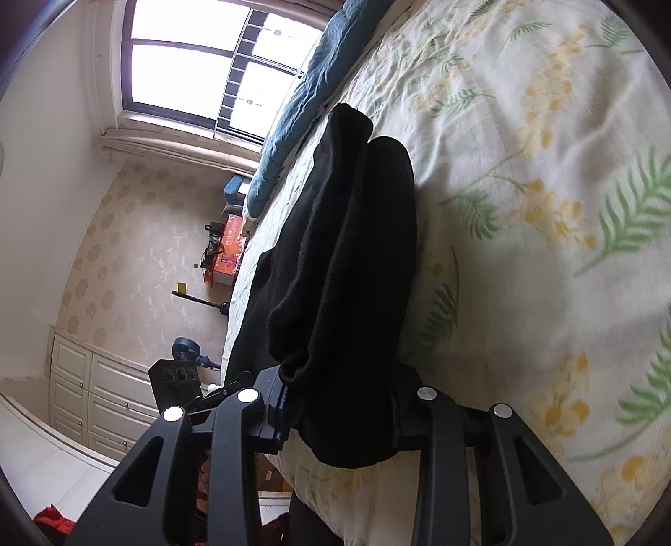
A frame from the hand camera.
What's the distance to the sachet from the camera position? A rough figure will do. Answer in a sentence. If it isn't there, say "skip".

skip

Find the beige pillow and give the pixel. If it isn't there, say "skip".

skip

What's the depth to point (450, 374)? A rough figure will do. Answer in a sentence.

Point (450, 374) sits about 101 mm away.

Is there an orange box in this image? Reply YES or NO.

YES

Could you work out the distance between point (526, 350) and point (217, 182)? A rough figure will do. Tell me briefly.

2786 mm or so.

